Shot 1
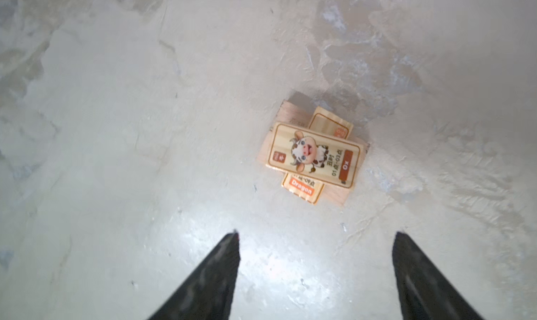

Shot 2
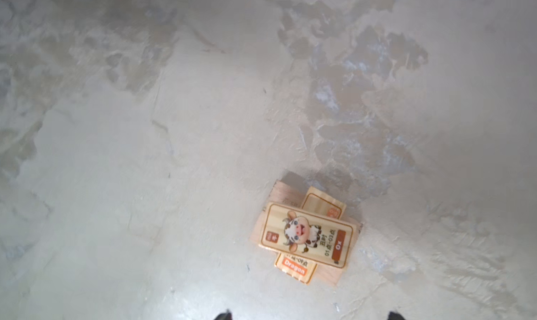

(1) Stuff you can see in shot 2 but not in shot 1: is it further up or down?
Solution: up
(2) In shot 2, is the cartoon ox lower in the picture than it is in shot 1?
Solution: yes
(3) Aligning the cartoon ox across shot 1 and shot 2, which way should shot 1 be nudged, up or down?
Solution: down
